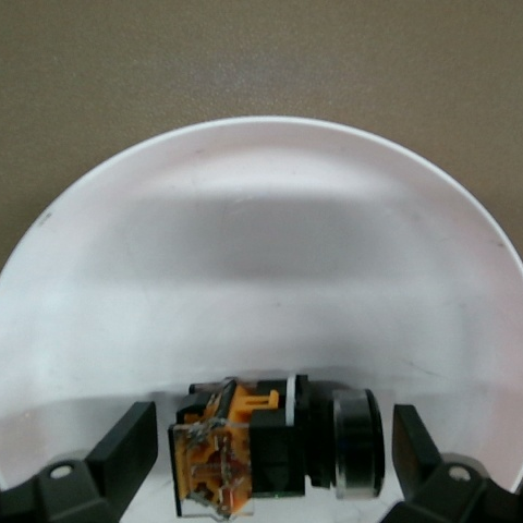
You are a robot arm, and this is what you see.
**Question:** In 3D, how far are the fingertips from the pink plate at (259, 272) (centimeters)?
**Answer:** 5.9 cm, roughly.

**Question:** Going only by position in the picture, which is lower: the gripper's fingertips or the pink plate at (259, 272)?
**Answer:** In the picture, the gripper's fingertips appear lower than the pink plate at (259, 272).

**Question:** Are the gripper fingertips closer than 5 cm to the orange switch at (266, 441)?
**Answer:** yes

